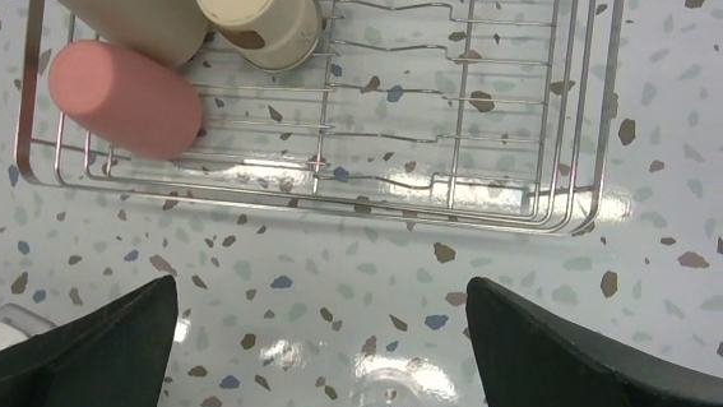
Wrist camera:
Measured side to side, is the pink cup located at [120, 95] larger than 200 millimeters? Nope.
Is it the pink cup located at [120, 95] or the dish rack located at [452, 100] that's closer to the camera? The pink cup.
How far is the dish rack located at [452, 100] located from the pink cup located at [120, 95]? 256 millimeters.
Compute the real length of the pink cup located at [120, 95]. 119 millimeters.
